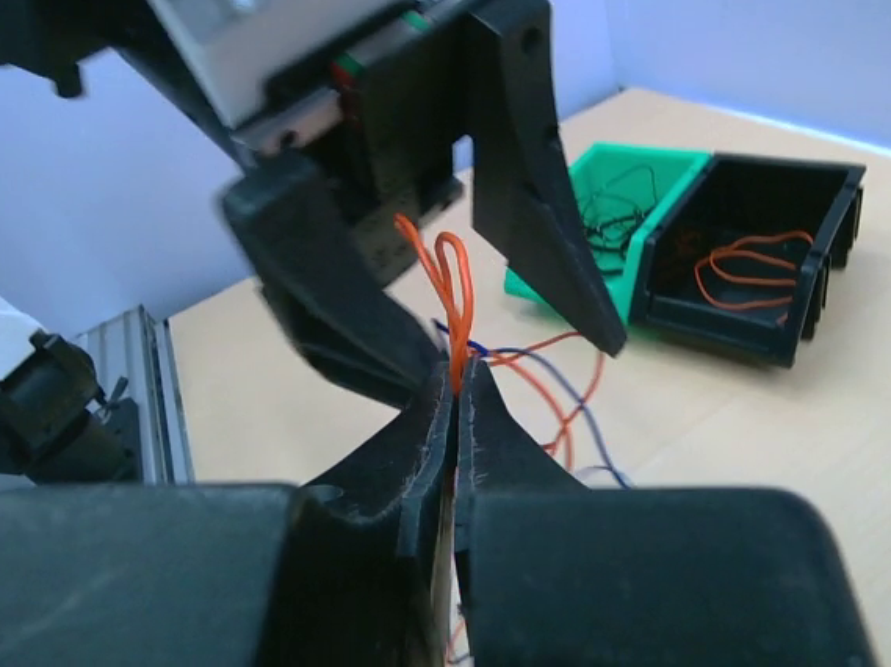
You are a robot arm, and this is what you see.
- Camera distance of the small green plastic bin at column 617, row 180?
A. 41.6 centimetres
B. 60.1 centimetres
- B. 60.1 centimetres
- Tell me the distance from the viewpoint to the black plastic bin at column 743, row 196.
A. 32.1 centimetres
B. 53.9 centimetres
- B. 53.9 centimetres
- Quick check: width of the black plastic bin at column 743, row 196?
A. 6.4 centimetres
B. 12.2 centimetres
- B. 12.2 centimetres
